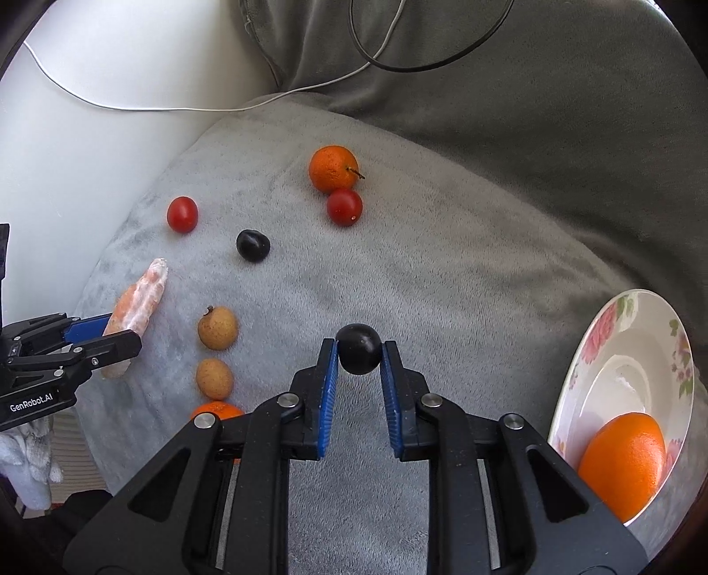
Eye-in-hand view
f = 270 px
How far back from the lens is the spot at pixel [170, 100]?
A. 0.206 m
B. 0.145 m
A
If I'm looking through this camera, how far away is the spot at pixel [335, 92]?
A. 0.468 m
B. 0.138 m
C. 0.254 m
C
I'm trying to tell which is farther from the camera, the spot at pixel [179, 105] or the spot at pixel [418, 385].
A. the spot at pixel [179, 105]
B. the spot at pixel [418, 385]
A
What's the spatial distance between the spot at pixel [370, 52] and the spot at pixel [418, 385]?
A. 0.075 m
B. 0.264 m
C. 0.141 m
B
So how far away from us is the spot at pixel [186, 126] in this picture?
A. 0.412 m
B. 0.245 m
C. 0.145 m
B
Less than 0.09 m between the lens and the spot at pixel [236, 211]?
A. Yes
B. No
B
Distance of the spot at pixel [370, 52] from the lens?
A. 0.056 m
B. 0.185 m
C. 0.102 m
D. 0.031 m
B
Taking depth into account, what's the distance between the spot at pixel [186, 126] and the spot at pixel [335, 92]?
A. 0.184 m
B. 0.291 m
A
